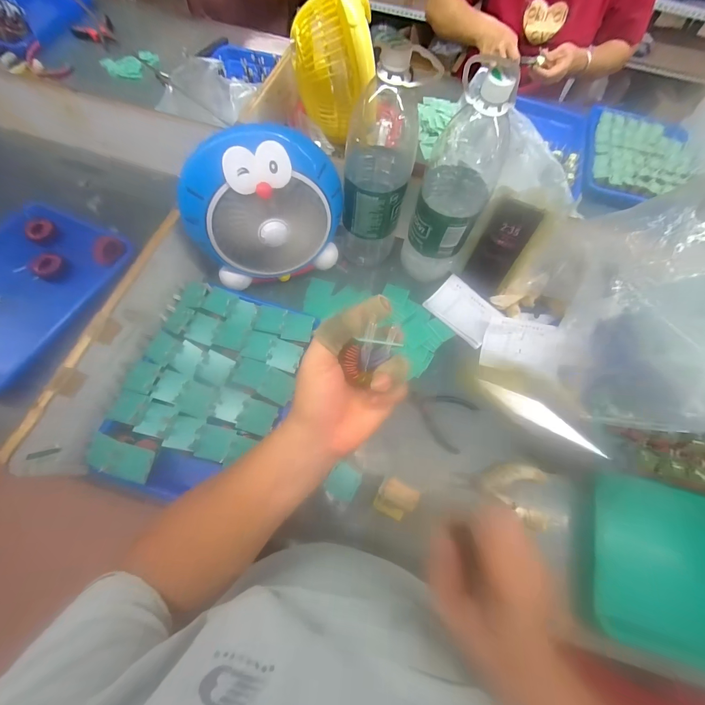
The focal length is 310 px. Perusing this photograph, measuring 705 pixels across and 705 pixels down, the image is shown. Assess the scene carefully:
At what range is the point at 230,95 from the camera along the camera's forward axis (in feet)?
1.882

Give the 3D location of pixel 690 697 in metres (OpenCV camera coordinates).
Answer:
(0.623, 0.635, 0.566)

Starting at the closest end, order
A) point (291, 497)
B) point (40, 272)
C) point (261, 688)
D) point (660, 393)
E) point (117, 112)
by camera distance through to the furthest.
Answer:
point (261, 688) < point (291, 497) < point (660, 393) < point (40, 272) < point (117, 112)

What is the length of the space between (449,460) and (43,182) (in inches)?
37.81

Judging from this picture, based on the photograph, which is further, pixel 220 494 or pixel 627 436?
pixel 627 436

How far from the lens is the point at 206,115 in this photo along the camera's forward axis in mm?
574

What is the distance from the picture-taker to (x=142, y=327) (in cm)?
46.3

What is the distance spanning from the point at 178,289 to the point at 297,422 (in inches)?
16.00

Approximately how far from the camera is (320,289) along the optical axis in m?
0.593

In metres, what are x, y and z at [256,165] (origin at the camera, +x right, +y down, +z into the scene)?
(-0.123, -0.240, 0.394)

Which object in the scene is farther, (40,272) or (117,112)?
(117,112)

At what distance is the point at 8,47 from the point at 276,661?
149.1 centimetres

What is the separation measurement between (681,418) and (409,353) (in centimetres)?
38.7

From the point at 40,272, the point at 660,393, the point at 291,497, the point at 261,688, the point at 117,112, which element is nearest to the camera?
the point at 261,688

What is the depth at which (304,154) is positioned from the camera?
428 mm

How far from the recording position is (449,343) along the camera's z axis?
56.0cm

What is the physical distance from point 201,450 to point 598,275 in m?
0.639

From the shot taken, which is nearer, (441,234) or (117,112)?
(441,234)

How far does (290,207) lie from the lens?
1.475 feet

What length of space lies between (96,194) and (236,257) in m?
0.447

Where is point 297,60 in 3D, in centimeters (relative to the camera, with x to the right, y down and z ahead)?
(-9.8, -52.1, 54.8)

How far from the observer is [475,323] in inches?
22.72

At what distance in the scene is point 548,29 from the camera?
0.821m
